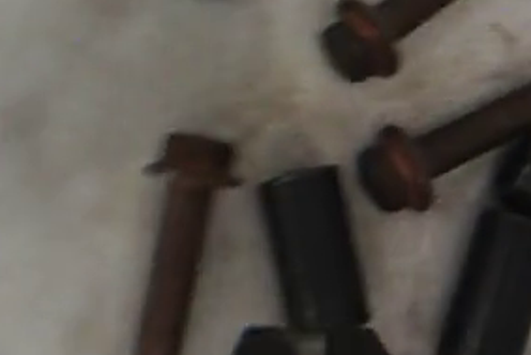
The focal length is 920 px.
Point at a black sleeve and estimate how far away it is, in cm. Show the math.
Position in the image: (314, 250)
Edges: (274, 259), (354, 241)
Apparent span = sqrt((354 - 274)**2 + (259 - 241)**2) = 82 px
Actual span ~ 1.7 cm
Distance = focal length * actual span / apparent span = 920 * 1.7 / 82 = 19.1 cm
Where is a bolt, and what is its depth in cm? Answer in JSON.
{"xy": [171, 305], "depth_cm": 18.6}
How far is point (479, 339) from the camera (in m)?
0.188
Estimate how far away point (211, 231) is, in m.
0.199
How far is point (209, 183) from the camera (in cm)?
18.8
